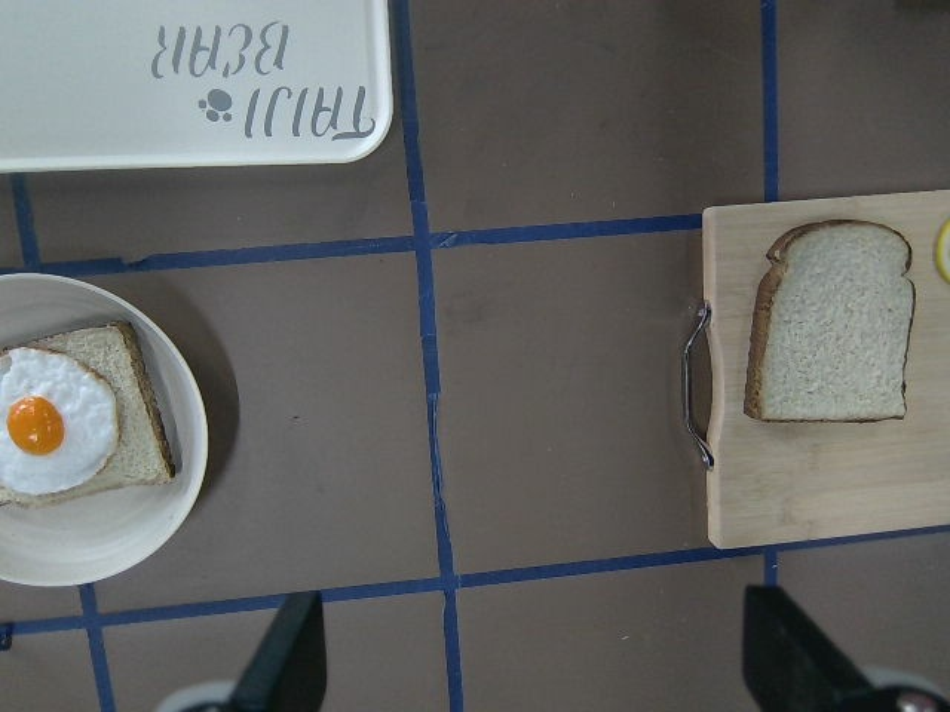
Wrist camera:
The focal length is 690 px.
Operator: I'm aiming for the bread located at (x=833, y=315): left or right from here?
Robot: right
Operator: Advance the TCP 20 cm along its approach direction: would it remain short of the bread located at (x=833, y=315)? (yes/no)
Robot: yes
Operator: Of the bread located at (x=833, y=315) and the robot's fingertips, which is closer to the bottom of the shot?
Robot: the robot's fingertips
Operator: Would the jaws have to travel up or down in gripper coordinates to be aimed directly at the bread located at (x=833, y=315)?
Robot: up
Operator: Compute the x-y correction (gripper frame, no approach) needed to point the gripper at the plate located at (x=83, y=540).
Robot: 27.2 cm left and 9.6 cm down
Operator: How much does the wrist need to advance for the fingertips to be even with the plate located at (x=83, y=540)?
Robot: 28.3 cm
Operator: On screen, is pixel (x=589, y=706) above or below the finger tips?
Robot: below
